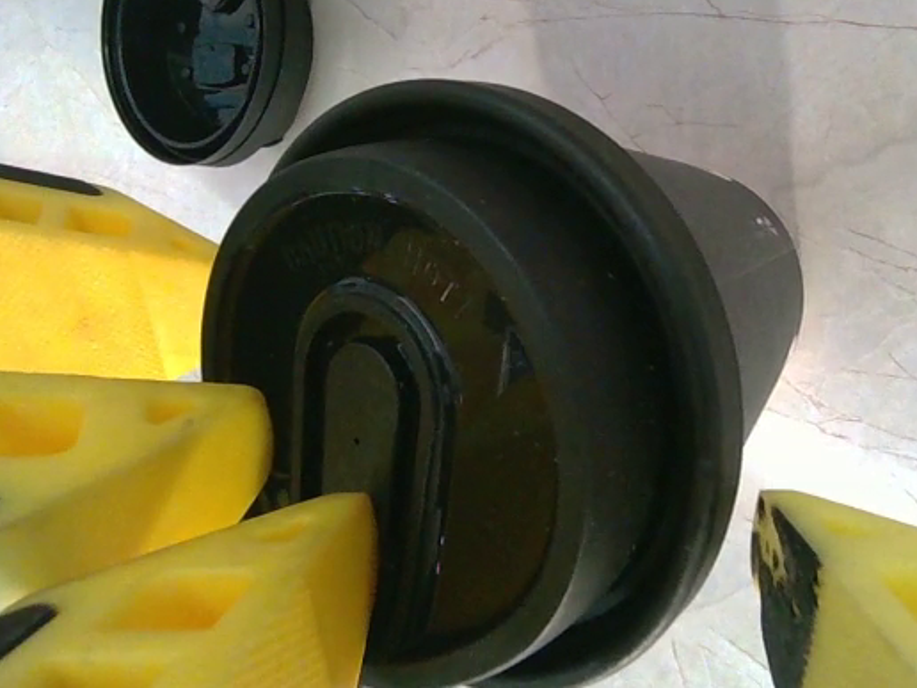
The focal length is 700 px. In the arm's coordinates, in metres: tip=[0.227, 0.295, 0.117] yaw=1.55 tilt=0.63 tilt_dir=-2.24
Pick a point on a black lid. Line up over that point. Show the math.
Black lid: pixel (208, 29)
Spot straight below the gripper: (564, 527)
Gap right in the picture ≈ -0.204 m
Gap up in the picture ≈ 0.109 m
Picture right, in the arm's axes = (cos(yaw), sin(yaw)) = (cos(1.55), sin(1.55)) = (0.021, 1.000)
Picture up, in the arm's axes = (-sin(yaw), cos(yaw)) = (-1.000, 0.021)
Move = gap right · picture right + gap up · picture up = -0.204 · (0.021, 1.000) + 0.109 · (-1.000, 0.021) = (-0.113, -0.202) m
Goal = tip + move = (0.227, 0.295) + (-0.113, -0.202) = (0.114, 0.093) m
Length of the move = √((-0.113)² + (-0.202)²) = 0.231 m
Lined up before the move (within 0.02 m)? 0.231 ≥ 0.02, so no
